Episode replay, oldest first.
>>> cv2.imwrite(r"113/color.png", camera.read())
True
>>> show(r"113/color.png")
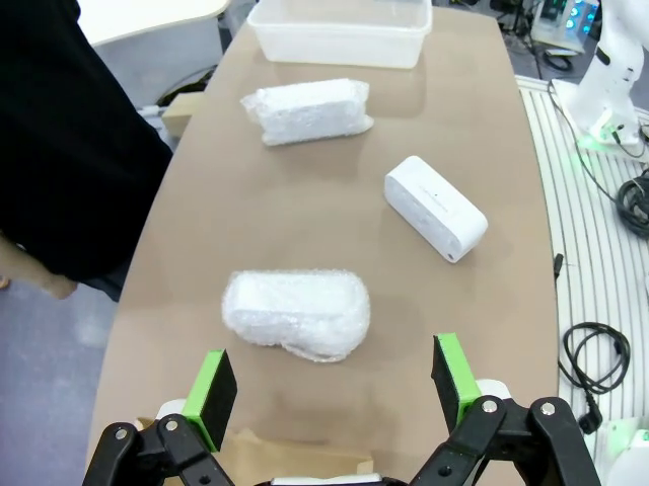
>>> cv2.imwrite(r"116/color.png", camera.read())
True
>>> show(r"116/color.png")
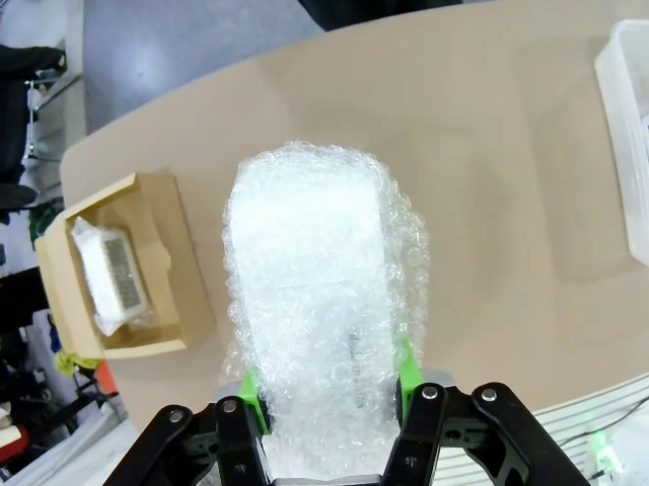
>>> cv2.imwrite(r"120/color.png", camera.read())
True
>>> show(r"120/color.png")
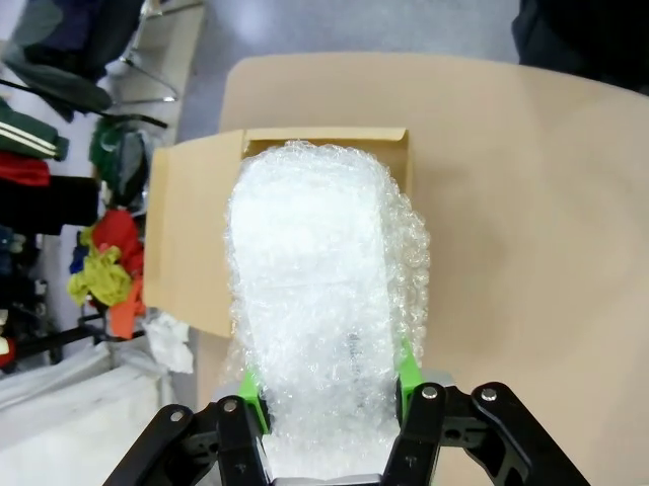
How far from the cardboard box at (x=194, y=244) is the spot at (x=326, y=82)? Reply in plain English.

roughly 27.3 centimetres

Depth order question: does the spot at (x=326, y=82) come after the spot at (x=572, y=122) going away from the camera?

yes

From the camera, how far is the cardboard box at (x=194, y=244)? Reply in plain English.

Around 43.3 centimetres.

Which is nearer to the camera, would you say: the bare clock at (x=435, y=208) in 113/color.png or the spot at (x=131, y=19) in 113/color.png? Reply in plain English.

The bare clock at (x=435, y=208) in 113/color.png.

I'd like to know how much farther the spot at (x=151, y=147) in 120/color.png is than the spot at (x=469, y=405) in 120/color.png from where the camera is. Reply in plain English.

Just about 141.0 centimetres.

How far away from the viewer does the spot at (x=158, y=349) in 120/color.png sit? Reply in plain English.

It's roughly 156.1 centimetres from the lens.

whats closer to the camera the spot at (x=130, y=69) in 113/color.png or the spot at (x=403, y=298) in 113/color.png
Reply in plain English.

The spot at (x=403, y=298) in 113/color.png, I think.

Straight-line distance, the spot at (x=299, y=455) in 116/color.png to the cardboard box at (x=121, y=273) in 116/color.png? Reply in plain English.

The distance is about 48.5 centimetres.

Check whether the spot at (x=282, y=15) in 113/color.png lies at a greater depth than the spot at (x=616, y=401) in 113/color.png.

yes

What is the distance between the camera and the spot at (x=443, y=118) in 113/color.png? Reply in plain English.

It's roughly 56.6 centimetres from the lens.

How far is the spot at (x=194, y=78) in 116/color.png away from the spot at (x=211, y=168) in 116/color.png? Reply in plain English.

I get 118.5 centimetres.

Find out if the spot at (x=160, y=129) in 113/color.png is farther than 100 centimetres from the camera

yes

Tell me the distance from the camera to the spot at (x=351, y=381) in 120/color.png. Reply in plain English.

12.3 centimetres from the camera.

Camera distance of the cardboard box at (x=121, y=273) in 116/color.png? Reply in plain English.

Roughly 50.5 centimetres.

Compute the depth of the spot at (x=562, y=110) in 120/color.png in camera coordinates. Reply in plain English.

The camera is 38.0 centimetres from the spot at (x=562, y=110) in 120/color.png.

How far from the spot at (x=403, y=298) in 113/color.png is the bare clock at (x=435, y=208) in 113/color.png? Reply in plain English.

Looks like 11.7 centimetres.

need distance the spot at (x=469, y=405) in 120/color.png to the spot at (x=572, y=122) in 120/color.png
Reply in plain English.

About 43.5 centimetres, straight-line.

